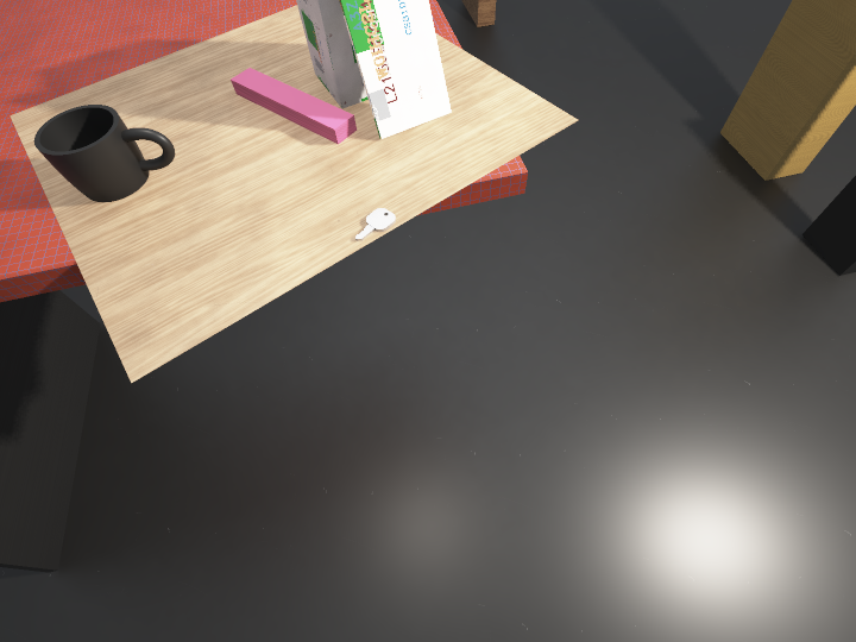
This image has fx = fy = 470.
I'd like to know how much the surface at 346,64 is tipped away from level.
Around 90°.
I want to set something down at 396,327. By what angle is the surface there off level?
Around 0°.
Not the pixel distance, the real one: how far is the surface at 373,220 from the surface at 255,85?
Around 23.7cm.
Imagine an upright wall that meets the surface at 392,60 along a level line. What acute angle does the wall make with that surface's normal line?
Around 66°.
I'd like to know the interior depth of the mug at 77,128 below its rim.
Around 5.1cm.
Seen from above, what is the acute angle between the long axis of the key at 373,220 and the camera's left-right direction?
Around 48°.
